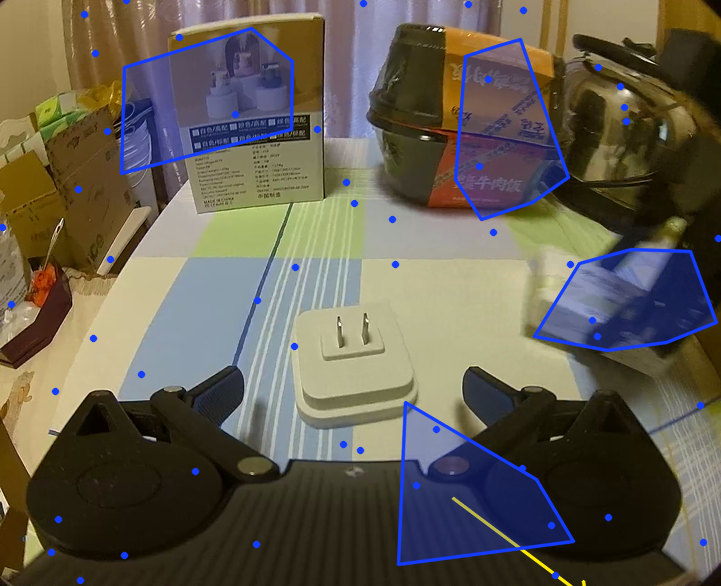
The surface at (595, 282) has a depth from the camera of 19.1 cm.
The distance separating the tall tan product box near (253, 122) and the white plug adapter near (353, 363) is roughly 22.2 cm.
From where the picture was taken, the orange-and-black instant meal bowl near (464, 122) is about 23.8 cm away.
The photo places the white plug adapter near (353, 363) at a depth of 16.1 cm.
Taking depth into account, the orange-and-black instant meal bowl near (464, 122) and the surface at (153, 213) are 131.6 cm apart.
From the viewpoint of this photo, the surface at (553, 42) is 59.9 cm away.
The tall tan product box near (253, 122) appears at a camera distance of 25.7 cm.
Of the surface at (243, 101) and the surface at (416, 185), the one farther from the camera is the surface at (416, 185).
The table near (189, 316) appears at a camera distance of 21.5 cm.
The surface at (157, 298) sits 22.5 cm from the camera.
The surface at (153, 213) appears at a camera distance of 117.6 cm.
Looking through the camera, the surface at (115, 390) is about 16.7 cm away.
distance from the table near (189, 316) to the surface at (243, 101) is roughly 18.0 cm
